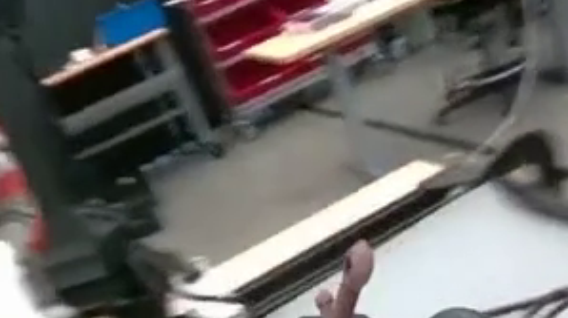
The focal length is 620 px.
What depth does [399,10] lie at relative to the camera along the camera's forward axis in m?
2.426

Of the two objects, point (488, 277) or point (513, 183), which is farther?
point (513, 183)

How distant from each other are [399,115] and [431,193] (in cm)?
280.4

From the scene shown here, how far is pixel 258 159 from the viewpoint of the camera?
367.6cm

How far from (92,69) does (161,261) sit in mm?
3574

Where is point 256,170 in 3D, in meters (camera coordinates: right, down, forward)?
(-0.158, 0.073, 3.502)

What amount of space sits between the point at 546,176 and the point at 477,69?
9.447ft

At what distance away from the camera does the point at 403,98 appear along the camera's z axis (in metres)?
3.629

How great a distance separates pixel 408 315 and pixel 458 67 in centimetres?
320.0

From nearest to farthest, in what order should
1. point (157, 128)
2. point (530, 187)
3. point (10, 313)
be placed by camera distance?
point (530, 187) → point (10, 313) → point (157, 128)

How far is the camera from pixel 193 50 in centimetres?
395.5

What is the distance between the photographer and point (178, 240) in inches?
118.67

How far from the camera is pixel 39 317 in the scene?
2114 millimetres

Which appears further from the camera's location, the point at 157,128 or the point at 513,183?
the point at 157,128

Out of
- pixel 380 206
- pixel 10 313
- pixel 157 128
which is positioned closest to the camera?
pixel 380 206

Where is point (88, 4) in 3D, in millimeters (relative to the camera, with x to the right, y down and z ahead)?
(-1236, -962, 3989)

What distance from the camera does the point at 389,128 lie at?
330.7 cm

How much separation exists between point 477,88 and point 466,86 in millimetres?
58

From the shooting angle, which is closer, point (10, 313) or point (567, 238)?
point (567, 238)

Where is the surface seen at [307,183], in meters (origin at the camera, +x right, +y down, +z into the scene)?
(0.116, 0.129, 3.057)

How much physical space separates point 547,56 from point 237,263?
9.620ft

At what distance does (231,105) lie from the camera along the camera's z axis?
397.8 cm

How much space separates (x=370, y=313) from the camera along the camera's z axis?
0.506 meters
